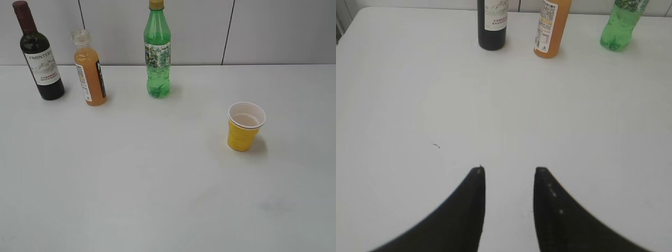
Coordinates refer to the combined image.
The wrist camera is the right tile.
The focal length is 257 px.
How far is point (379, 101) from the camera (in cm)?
42.2
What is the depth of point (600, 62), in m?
0.538
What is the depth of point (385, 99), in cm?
42.5
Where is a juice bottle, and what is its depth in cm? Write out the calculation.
Position in the image: (551, 29)
Edge pixels: (538, 25), (563, 30)
Apparent span = √((563 − 538)² + (30 − 25)²) = 25 px
True span ≈ 4.9 cm
Distance = focal length × true span / apparent span = 257 × 4.9 / 25 = 50.4 cm
